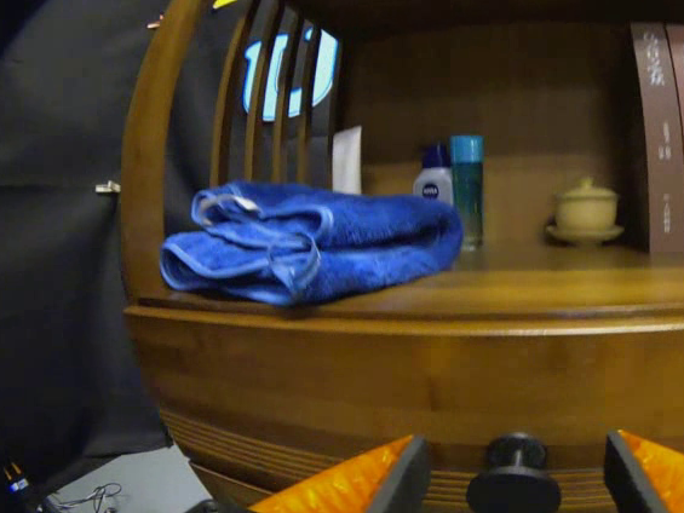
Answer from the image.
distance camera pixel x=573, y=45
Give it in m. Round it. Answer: roughly 0.40 metres
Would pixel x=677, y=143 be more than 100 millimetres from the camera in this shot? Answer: yep
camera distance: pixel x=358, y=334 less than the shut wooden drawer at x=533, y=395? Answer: nope
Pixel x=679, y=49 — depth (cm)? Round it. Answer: roughly 22 centimetres
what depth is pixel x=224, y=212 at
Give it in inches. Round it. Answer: roughly 11 inches
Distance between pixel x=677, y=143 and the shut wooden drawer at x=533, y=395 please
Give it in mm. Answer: roughly 292 millimetres
